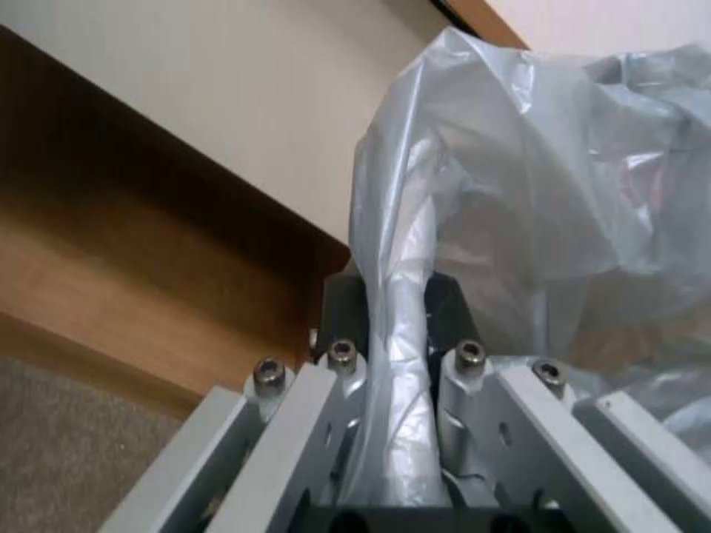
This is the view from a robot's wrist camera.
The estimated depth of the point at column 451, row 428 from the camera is 9.6 centimeters.
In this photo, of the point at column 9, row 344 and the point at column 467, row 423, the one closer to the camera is the point at column 467, row 423.
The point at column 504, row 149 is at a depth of 13.1 centimeters.
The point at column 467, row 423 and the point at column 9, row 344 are 45.9 centimeters apart.
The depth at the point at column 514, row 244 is 15.4 centimeters.
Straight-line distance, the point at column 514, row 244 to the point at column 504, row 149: 3.6 centimeters.
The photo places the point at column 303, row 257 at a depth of 61.1 centimeters.
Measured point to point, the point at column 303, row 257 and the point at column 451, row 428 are 52.9 centimeters apart.
